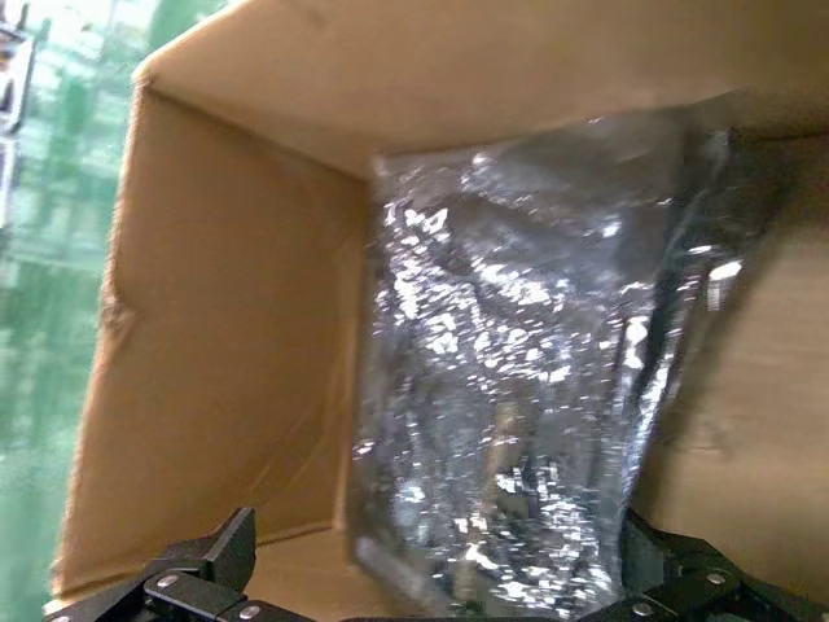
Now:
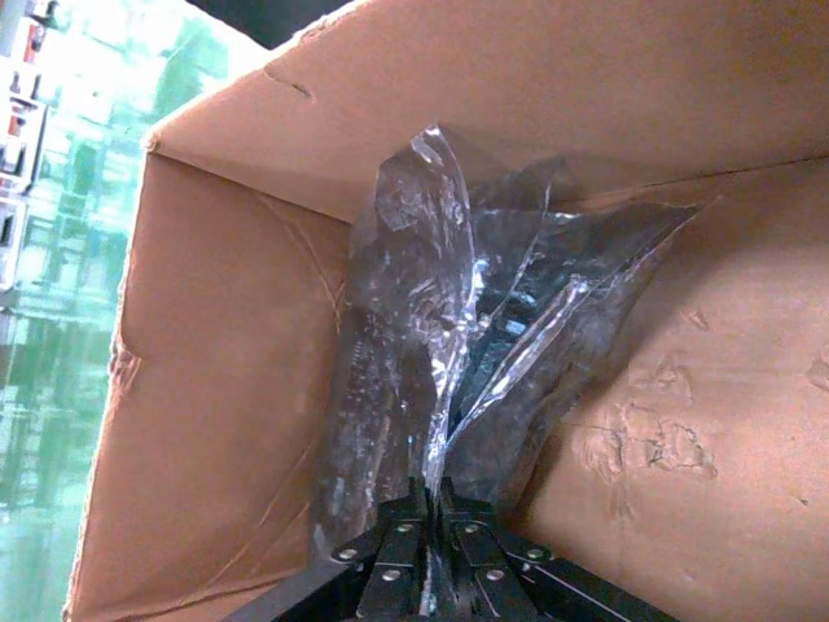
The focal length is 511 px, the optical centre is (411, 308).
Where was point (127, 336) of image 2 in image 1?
[119, 288]
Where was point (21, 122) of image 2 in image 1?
[8, 55]
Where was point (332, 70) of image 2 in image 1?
out of view
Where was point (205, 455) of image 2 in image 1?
[200, 414]
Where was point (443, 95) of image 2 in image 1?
[476, 33]
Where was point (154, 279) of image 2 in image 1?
[149, 227]
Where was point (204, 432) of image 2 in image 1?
[199, 390]
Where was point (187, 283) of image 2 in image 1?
[183, 233]
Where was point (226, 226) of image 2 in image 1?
[226, 173]
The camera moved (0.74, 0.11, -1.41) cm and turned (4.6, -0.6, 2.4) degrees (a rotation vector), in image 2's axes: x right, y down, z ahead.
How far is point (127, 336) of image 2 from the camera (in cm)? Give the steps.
In image 1: (119, 288)
Lens distortion: small
With the camera's turn undone = (119, 288) rotated by (-4.6, 0.6, -2.4) degrees = (126, 341)
Disparity in y = 341 - 336 = 5 px, too small to triangulate
Depth by eye ≈ 24.0 cm
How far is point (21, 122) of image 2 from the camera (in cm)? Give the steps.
In image 1: (8, 55)
Lens distortion: small
With the camera's turn undone = (8, 55) rotated by (-4.6, 0.6, -2.4) degrees = (21, 122)
Disparity in x = 21 - 21 = 0 px, too small to triangulate
Depth by eye ≈ 499.4 cm
